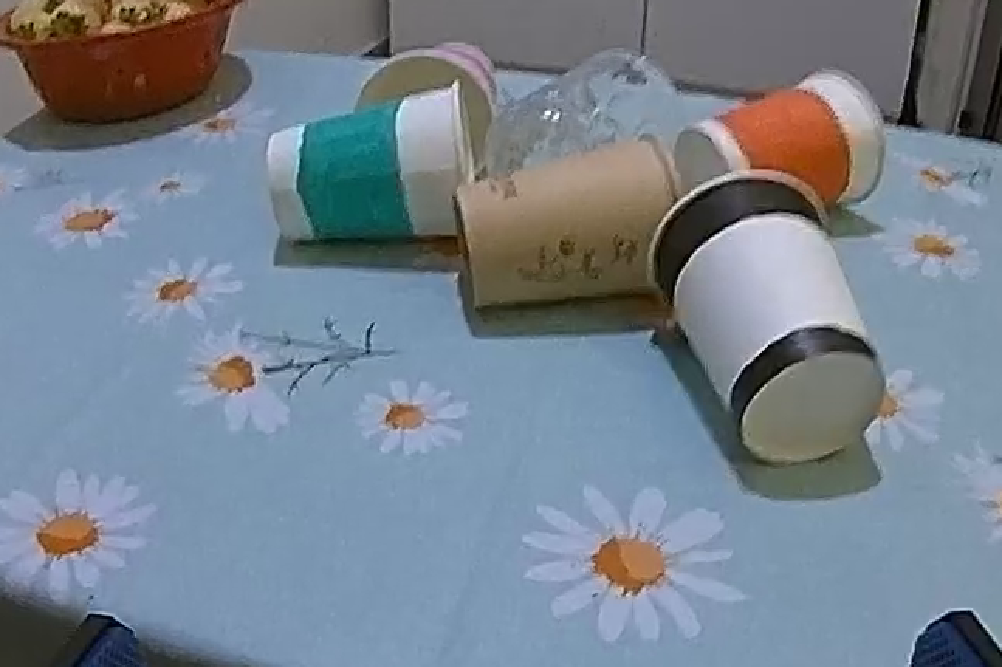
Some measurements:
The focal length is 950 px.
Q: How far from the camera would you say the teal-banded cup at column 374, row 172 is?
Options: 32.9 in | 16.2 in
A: 16.2 in
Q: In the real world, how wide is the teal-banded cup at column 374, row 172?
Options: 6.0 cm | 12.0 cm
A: 6.0 cm
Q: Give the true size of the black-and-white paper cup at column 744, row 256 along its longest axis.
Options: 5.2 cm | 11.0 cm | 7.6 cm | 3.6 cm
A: 11.0 cm
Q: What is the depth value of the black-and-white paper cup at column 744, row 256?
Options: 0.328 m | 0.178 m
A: 0.328 m
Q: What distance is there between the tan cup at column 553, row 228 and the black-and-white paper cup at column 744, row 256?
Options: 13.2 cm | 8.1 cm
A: 8.1 cm
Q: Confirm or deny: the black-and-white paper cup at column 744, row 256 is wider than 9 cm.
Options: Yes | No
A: No
